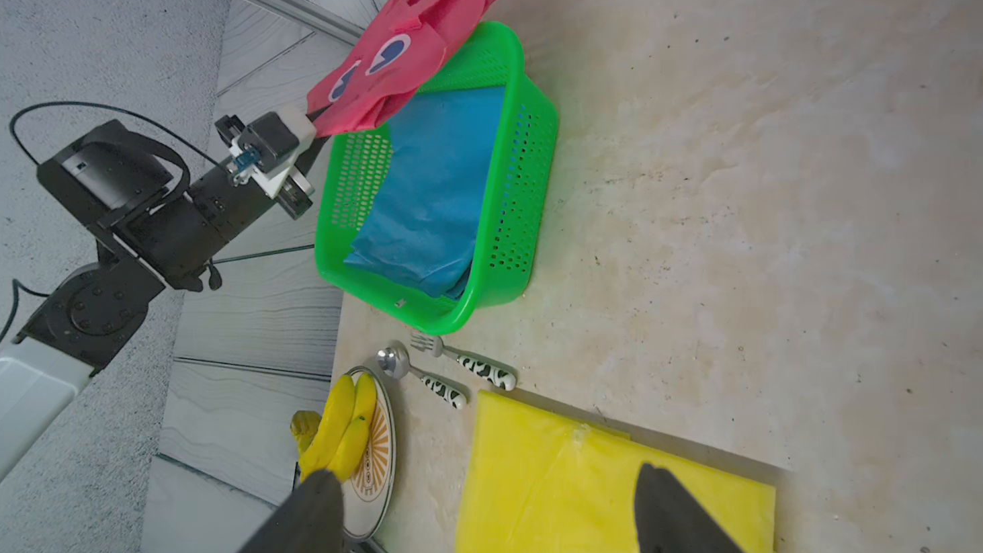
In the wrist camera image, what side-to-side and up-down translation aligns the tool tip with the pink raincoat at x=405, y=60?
78 millimetres left / 24 millimetres up
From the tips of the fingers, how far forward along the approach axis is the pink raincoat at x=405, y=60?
Approx. 348 millimetres
